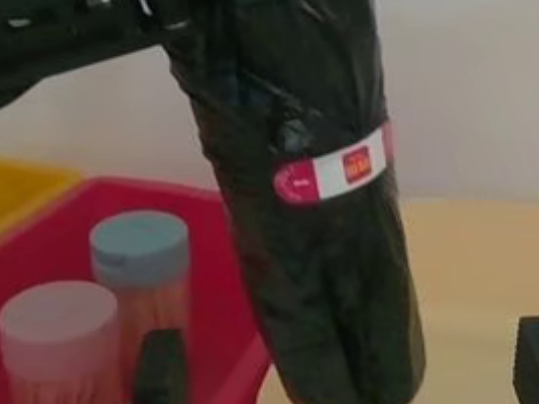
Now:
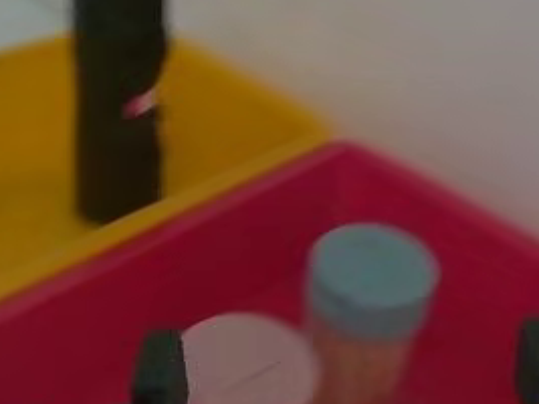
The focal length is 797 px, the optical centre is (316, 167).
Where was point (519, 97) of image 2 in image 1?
hidden
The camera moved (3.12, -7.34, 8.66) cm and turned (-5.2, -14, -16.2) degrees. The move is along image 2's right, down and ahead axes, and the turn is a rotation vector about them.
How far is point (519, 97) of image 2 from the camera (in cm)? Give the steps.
Same point in image 1: hidden, so can't triangulate
Depth ~ 39.2 cm
